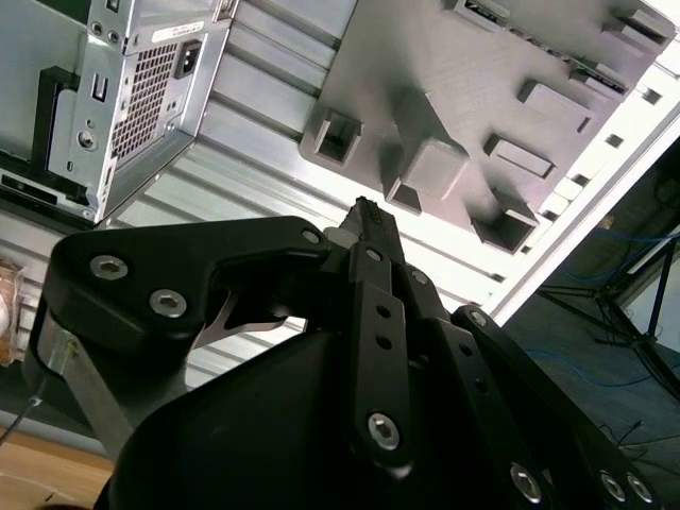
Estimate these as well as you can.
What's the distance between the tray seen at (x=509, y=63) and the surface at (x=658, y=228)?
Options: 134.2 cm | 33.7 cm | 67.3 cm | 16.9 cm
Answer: 134.2 cm
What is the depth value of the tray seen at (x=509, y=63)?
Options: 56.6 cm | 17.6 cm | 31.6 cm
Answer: 31.6 cm
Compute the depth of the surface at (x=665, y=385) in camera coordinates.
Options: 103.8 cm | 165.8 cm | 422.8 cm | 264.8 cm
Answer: 103.8 cm
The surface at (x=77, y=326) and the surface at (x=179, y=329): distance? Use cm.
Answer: 1.9 cm
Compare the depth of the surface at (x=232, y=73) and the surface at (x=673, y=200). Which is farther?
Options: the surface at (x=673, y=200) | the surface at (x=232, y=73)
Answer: the surface at (x=673, y=200)
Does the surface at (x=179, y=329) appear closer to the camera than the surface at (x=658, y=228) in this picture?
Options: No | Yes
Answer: Yes
